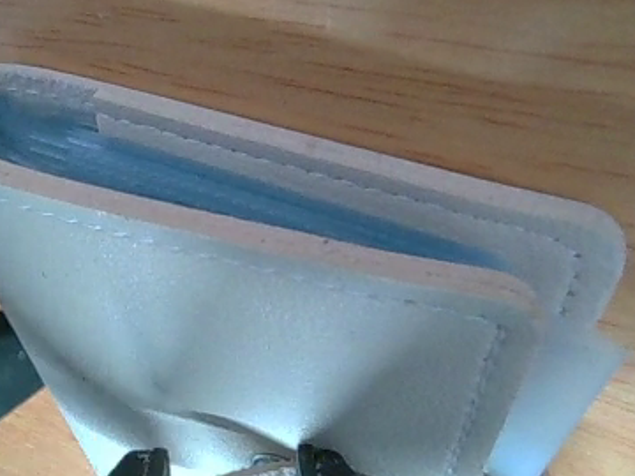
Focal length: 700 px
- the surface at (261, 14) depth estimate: 2.5 inches
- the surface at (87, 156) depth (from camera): 3.2 inches
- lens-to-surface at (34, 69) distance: 3.1 inches
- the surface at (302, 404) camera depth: 3.3 inches
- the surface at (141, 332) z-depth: 3.3 inches
